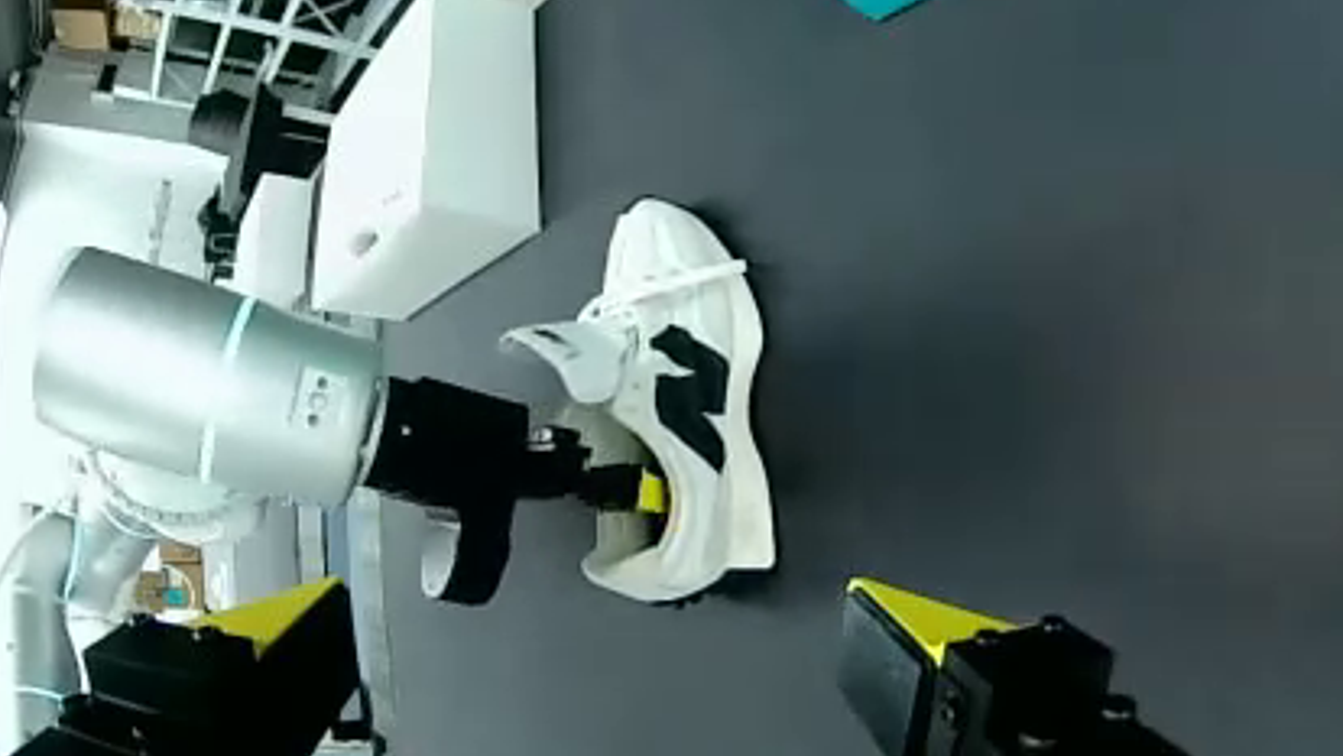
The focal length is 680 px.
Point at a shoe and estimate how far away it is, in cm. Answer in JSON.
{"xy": [663, 355], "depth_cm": 42.8}
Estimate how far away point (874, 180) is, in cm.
40.4
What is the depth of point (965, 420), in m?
0.342
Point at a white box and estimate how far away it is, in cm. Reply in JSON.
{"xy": [433, 144], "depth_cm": 63.3}
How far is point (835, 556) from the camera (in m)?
0.398
